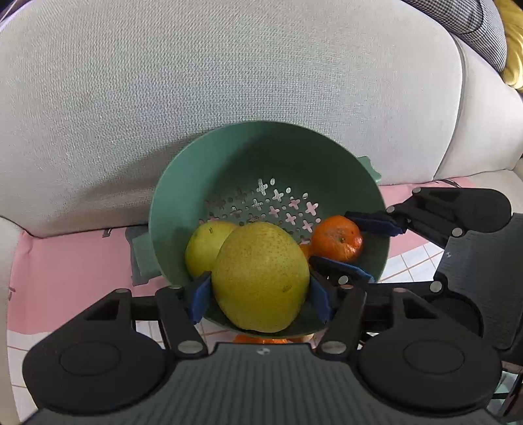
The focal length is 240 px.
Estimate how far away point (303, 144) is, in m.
0.24
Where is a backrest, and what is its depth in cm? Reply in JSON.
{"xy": [106, 87], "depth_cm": 16.5}
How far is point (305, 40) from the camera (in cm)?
19.7
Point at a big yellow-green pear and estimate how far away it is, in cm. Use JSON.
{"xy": [260, 272], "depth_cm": 11.7}
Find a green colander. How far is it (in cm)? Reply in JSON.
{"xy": [287, 176], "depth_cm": 27.3}
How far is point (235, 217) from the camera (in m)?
0.26
